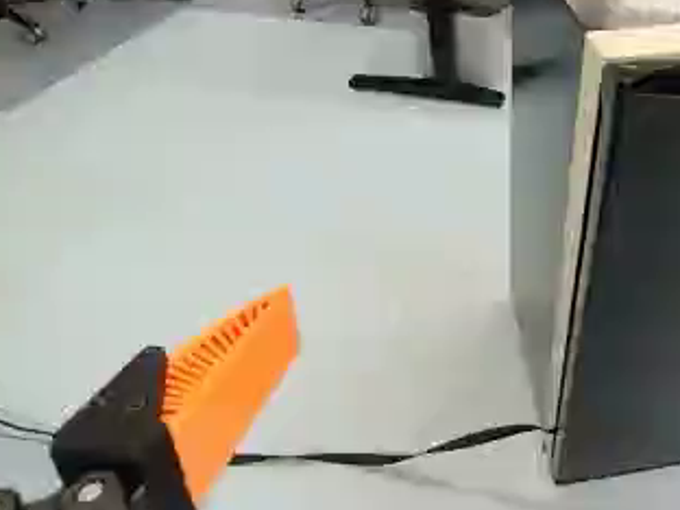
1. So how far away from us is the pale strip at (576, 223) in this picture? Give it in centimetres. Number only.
51.0
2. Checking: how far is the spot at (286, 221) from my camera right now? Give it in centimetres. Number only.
148.2
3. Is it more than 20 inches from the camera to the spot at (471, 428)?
yes
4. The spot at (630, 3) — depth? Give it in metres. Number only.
0.411
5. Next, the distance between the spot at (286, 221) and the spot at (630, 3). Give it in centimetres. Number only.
114.9
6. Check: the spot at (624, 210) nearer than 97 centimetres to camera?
yes
